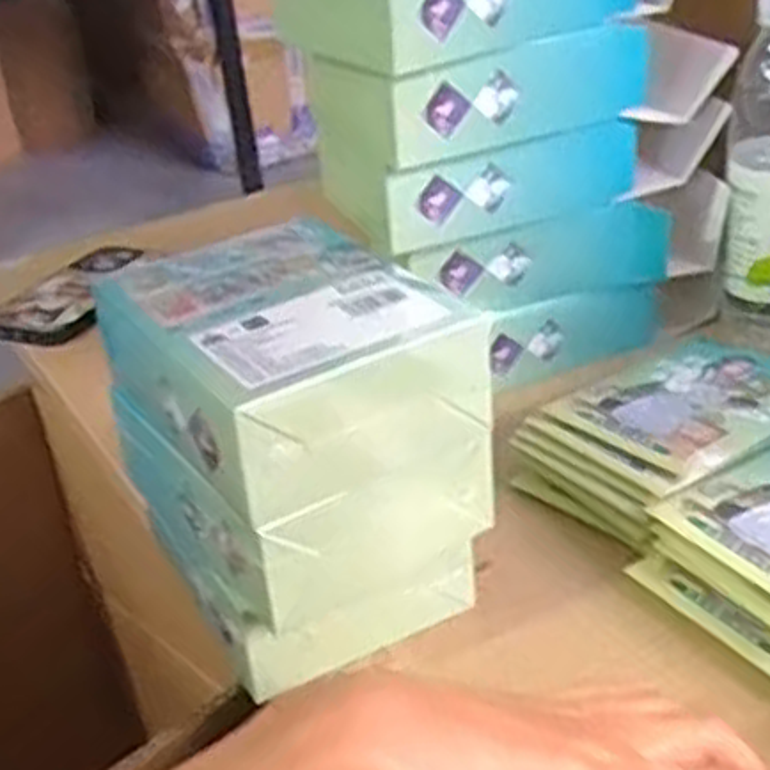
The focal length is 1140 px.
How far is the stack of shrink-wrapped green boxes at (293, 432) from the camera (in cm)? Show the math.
Edge pixels: (293, 217), (293, 686)
Physical size ≈ 21.5 cm
Size in pixels = 686 − 217 = 469 px
Depth = focal length × physical size / size in pixels = 1140 × 21.5 / 469 = 52.3 cm
